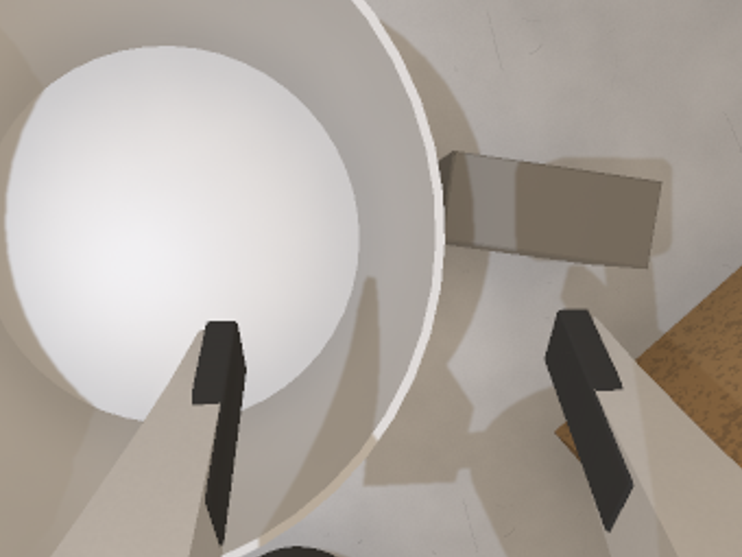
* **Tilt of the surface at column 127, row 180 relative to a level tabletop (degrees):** 0
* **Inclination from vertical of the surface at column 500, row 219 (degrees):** 90
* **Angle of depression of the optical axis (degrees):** 84
